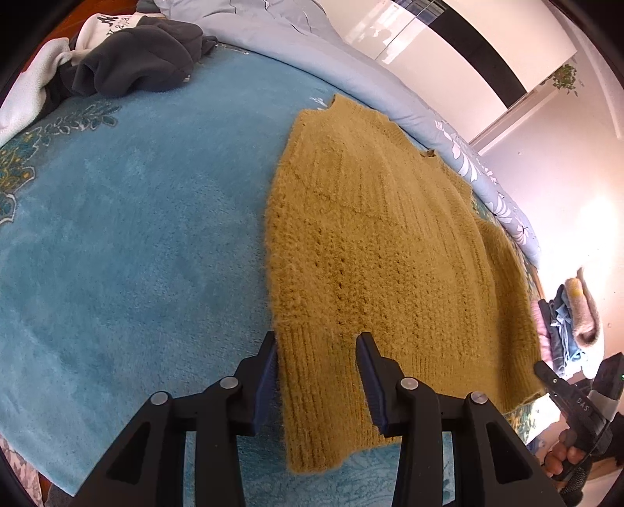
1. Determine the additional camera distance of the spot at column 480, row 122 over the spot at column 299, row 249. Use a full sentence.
Relative to the spot at column 299, row 249, the spot at column 480, row 122 is further back by 115.7 cm.
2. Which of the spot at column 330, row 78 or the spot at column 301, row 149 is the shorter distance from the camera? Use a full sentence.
Out of the spot at column 330, row 78 and the spot at column 301, row 149, closest to the camera is the spot at column 301, row 149.
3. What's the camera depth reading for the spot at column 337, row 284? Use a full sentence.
Measured from the camera, the spot at column 337, row 284 is 15.8 cm away.
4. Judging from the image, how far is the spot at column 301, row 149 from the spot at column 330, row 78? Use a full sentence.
distance from the spot at column 301, row 149 to the spot at column 330, row 78 is roughly 37.9 cm
